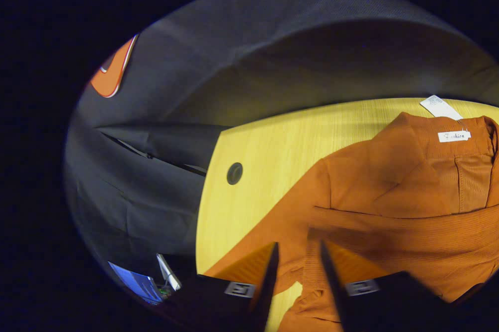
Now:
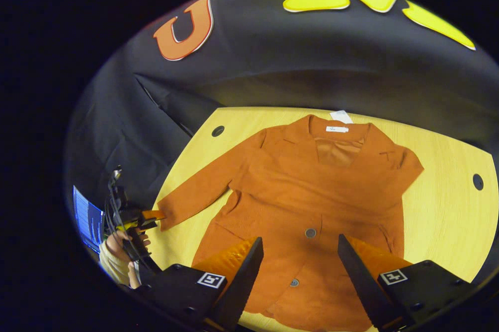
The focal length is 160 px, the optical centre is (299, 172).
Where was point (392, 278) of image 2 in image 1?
on the gripper
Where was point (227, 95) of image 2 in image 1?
[223, 108]
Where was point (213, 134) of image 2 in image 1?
[229, 180]
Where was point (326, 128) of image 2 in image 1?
[439, 136]
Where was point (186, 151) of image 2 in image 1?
[203, 208]
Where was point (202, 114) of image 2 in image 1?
[204, 147]
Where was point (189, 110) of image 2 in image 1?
[186, 146]
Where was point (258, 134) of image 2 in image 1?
[311, 174]
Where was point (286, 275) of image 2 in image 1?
out of view
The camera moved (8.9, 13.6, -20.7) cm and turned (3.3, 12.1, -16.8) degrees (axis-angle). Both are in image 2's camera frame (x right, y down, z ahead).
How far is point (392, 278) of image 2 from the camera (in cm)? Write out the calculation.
In image 1: it moves with the camera, so can't triangulate
Depth ~ 5.8 cm
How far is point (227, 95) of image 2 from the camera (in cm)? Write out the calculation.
In image 1: (223, 108)
Lens distortion: too large to triangulate
Depth ~ 45.2 cm
